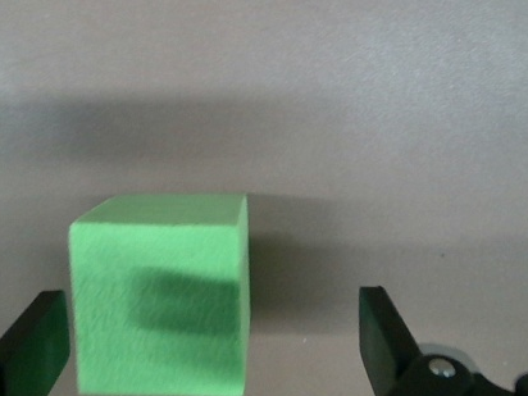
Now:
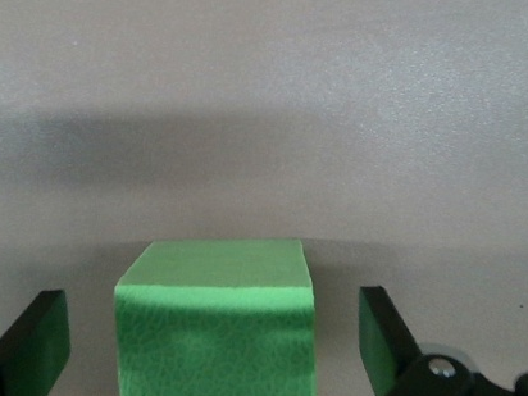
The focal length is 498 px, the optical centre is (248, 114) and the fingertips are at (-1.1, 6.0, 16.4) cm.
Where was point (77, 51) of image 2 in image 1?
[48, 24]
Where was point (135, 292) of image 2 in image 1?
[87, 230]
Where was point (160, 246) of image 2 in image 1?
[121, 198]
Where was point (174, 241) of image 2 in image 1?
[135, 195]
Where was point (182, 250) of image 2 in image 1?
[139, 200]
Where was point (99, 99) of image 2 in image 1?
[68, 67]
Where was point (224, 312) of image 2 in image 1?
[162, 247]
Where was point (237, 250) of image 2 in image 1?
[189, 203]
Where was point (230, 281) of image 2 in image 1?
[170, 220]
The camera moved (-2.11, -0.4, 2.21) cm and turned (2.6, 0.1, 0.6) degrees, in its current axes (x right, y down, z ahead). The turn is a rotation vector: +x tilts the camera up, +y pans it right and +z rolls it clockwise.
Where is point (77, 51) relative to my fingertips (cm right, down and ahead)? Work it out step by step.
In image 1: (48, 24)
Lens distortion: small
Corrected for the turn = (48, 24) rotated by (-2.6, -0.1, -0.6) degrees = (48, 49)
Parallax in x = 48 − 77 = -29 px
Pixels from centre = 48 − 248 = -200 px
Depth = (focal length × move right − pixels from centre × move ahead) ÷ parallax = (498 × (-2.11) − (-200) × 2.21) ÷ (-29) = (-1050.78 − (-442)) ÷ (-29) = -608.78 ÷ (-29) = 21.0 cm
Right of the camera = (x − centre x) × depth ÷ focal length = (77 − 248) × 21.0 ÷ 498 = -7.2 cm
Down from the camera = (y − centre y) × depth ÷ focal length = (51 − 114) × 21.0 ÷ 498 = -2.7 cm
Offset = (right, down, depth) − fingertips = (-7.2, -2.7, 21.0) − (-1.1, 6.0, 16.4) = (-6.1, -8.7, 4.6) cm
Is that point where the fingertips would close? no
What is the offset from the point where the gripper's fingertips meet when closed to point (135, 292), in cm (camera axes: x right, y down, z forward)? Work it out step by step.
In image 1: (87, 230)
Lens distortion: small
Corrected for the turn = (87, 230) rotated by (-2.6, -0.1, -0.6) degrees = (85, 256)
Parallax in x = 85 − 135 = -50 px
Pixels from centre = 85 − 248 = -163 px
Depth = (focal length × move right − pixels from centre × move ahead) ÷ parallax = (498 × (-2.11) − (-163) × 2.21) ÷ (-50) = (-1050.78 − (-360.23)) ÷ (-50) = -690.55 ÷ (-50) = 13.8 cm
Right of the camera = (x − centre x) × depth ÷ focal length = (135 − 248) × 13.8 ÷ 498 = -3.1 cm
Down from the camera = (y − centre y) × depth ÷ focal length = (292 − 114) × 13.8 ÷ 498 = 4.9 cm
Offset = (right, down, depth) − fingertips = (-3.1, 4.9, 13.8) − (-1.1, 6.0, 16.4) = (-2.0, -1.1, -2.6) cm
Is that point where the fingertips would close? maybe
